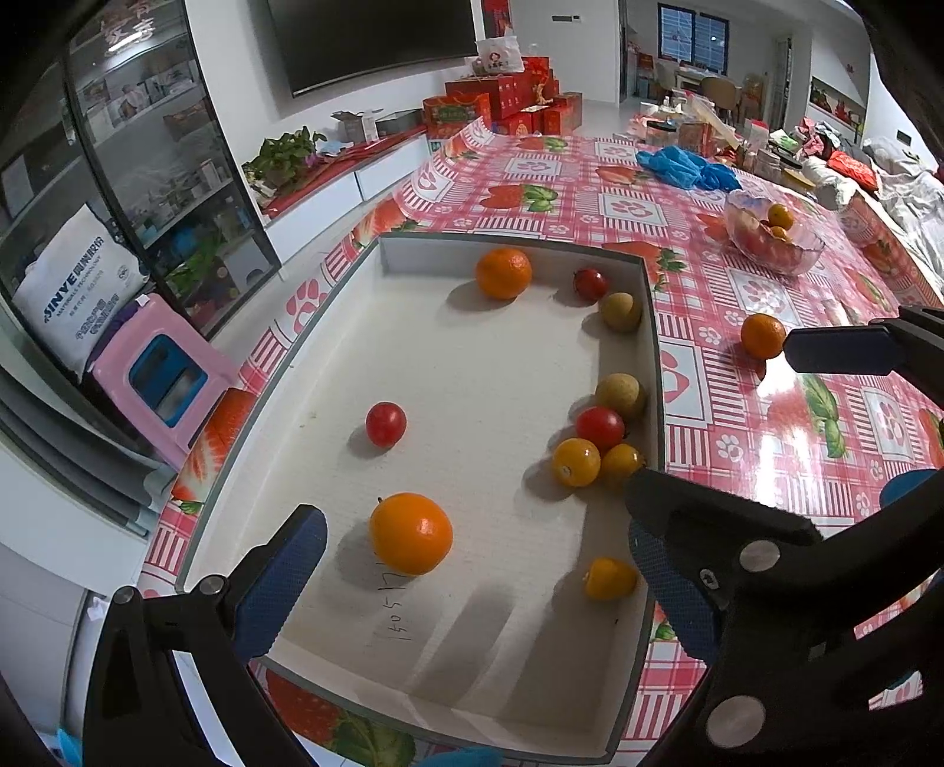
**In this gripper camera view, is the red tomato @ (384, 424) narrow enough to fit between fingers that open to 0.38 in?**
Nope.

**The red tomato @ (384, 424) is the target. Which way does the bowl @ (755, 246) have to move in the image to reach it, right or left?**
Left.

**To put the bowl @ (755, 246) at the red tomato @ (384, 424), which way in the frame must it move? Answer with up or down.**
Down.

